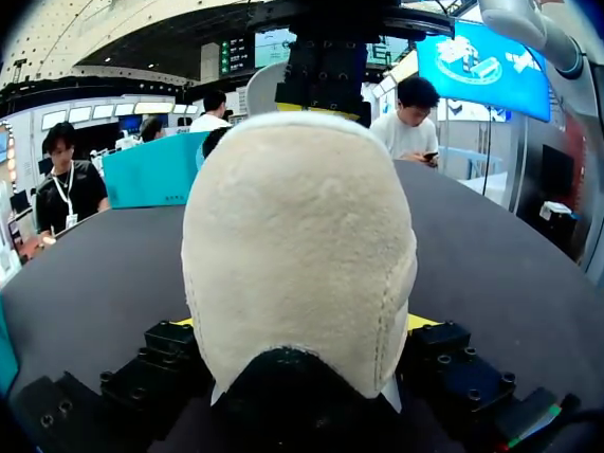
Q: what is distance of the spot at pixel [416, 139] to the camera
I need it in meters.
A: approx. 1.144 meters
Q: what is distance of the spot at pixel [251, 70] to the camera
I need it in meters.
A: approx. 5.450 meters
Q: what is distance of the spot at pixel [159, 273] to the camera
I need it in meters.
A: approx. 0.195 meters
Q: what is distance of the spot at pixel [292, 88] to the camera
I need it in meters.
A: approx. 0.110 meters
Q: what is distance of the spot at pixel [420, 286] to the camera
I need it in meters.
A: approx. 0.167 meters
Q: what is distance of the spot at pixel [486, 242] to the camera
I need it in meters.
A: approx. 0.218 meters
